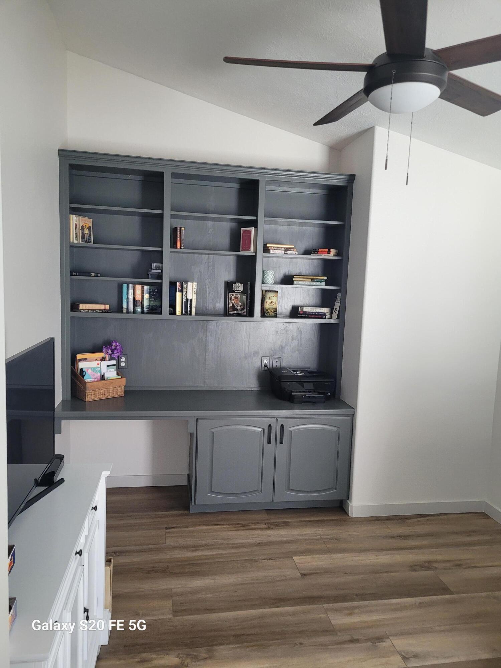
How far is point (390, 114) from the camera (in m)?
1.704
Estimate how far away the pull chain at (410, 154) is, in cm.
196.5
